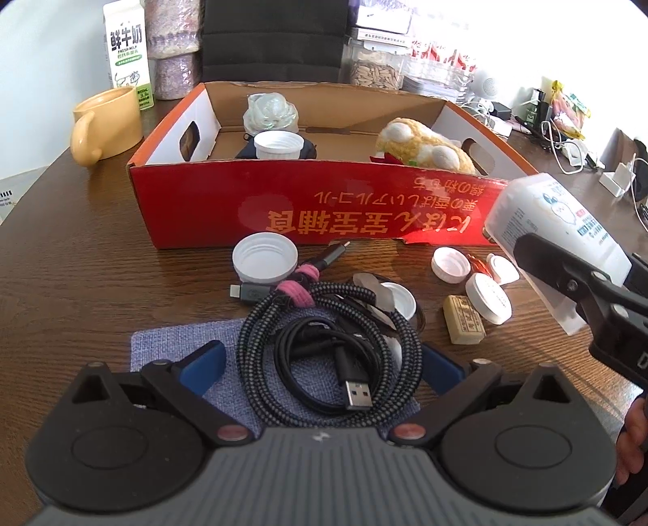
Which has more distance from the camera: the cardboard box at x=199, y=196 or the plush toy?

plush toy

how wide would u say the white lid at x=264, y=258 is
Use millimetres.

41

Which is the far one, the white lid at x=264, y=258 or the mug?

mug

